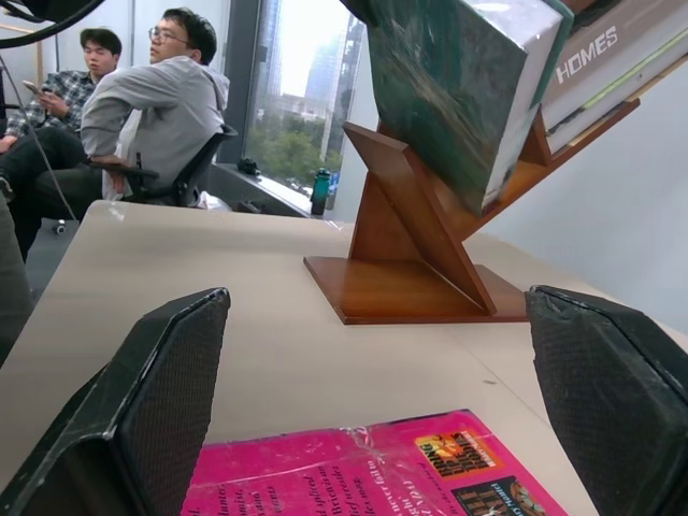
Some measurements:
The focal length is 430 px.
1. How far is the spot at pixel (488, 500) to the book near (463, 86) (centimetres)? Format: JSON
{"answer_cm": 24.6}
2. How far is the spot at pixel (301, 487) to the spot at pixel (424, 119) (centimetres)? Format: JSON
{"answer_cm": 29.3}
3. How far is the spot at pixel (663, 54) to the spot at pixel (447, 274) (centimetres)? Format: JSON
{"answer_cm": 30.7}
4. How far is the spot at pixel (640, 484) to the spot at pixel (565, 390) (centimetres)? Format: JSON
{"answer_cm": 2.1}
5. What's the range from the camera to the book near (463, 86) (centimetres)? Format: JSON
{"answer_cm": 28.1}
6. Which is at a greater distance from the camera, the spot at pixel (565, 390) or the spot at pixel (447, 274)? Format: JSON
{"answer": "spot at pixel (447, 274)"}
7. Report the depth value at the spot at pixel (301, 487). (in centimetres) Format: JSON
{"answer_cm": 20.5}
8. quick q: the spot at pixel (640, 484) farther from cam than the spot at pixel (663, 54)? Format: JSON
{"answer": false}
